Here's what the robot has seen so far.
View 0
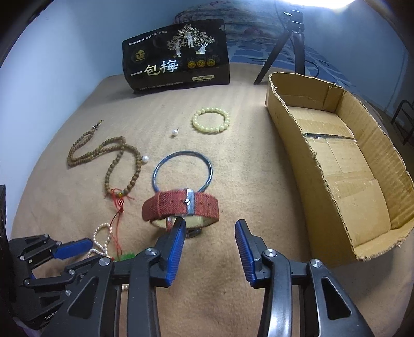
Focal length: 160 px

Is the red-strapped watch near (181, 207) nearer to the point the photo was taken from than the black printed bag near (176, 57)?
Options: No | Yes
Yes
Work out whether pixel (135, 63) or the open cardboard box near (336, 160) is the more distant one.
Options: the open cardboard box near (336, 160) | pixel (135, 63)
pixel (135, 63)
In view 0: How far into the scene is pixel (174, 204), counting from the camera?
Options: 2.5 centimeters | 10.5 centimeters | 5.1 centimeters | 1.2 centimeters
10.5 centimeters
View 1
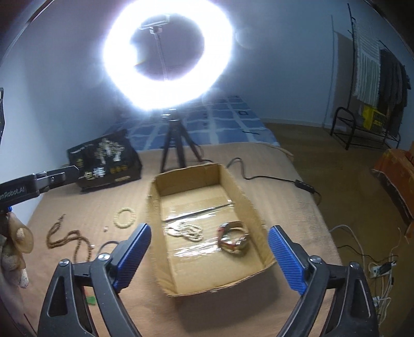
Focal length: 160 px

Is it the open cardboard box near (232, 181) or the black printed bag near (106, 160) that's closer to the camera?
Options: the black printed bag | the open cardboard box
the open cardboard box
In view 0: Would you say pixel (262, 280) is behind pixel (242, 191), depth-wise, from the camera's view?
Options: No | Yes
No
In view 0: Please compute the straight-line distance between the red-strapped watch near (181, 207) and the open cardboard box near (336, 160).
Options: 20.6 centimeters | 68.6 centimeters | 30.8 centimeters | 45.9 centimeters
20.6 centimeters
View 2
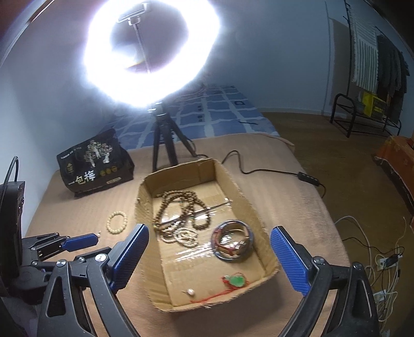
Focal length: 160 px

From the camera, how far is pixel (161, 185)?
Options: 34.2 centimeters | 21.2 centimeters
34.2 centimeters
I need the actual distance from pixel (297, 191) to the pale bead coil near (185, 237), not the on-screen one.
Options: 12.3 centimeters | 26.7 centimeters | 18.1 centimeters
26.7 centimeters
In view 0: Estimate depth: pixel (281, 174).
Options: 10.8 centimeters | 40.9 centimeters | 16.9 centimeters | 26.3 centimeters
16.9 centimeters
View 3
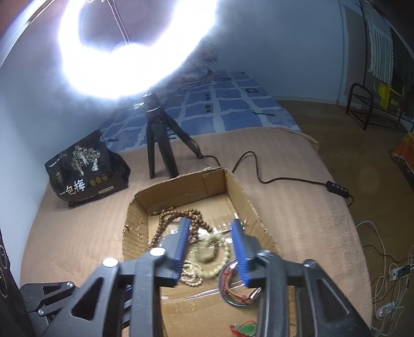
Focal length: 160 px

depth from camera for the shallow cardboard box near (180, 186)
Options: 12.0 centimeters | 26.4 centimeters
26.4 centimeters
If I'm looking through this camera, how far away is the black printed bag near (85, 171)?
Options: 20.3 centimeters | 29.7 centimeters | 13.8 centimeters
29.7 centimeters
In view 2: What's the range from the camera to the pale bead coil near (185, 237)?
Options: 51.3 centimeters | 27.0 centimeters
27.0 centimeters
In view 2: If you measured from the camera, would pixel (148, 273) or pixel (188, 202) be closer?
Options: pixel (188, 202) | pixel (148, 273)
pixel (148, 273)
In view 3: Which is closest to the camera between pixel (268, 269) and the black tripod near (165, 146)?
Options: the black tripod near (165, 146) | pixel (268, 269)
pixel (268, 269)
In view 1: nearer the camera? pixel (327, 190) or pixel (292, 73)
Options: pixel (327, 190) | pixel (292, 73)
pixel (327, 190)
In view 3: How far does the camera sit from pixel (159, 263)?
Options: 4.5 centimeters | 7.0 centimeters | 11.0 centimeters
7.0 centimeters
